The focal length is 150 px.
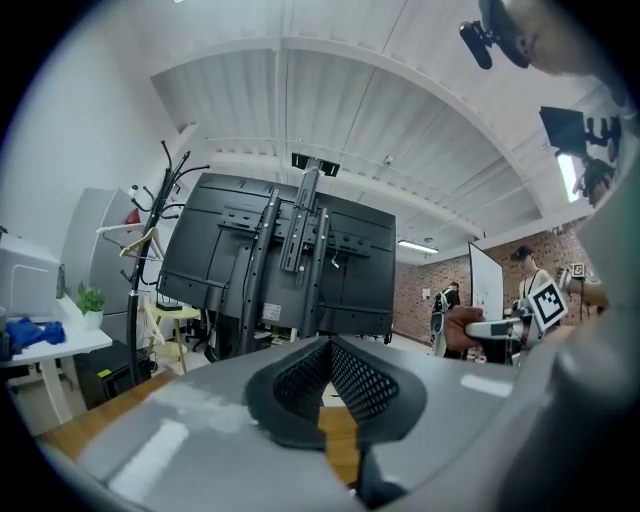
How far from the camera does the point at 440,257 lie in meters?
3.157

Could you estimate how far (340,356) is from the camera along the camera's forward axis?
0.088 m

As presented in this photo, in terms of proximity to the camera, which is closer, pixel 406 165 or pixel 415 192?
pixel 406 165

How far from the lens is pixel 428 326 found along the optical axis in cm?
311.4

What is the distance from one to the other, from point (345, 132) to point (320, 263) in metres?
1.587

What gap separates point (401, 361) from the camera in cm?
5.9

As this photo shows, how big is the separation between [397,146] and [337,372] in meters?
1.974

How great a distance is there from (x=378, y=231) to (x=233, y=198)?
754mm

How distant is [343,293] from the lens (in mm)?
650

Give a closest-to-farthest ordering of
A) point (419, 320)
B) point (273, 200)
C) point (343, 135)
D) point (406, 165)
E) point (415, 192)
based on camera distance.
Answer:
point (273, 200) → point (343, 135) → point (406, 165) → point (415, 192) → point (419, 320)

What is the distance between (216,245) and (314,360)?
0.691 meters

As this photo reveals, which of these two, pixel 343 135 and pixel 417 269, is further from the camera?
pixel 417 269

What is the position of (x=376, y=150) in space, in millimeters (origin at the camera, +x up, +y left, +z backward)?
(1240, -615, -1444)

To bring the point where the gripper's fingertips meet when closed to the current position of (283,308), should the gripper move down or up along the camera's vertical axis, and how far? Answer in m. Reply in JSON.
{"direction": "down", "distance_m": 0.139}

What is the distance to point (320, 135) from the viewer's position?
4.573 feet

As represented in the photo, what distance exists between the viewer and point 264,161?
67.97 inches

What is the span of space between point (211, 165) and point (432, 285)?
16.745 ft

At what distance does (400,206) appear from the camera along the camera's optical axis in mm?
2259

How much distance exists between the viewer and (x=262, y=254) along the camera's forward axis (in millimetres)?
501

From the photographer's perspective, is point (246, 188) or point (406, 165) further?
point (406, 165)

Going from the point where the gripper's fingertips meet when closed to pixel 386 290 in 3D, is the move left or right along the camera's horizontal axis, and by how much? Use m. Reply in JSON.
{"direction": "right", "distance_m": 0.307}

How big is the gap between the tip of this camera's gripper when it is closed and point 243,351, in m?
0.481

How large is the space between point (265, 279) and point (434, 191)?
7.989 ft

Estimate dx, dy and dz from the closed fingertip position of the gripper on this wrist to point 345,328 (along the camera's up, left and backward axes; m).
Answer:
(-0.237, -0.089, -0.484)

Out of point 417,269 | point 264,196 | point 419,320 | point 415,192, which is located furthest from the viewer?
point 417,269

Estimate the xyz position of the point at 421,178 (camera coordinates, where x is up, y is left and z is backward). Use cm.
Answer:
(106.7, -130.5, -163.8)

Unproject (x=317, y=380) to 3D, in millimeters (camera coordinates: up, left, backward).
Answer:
(-80, 3, -83)
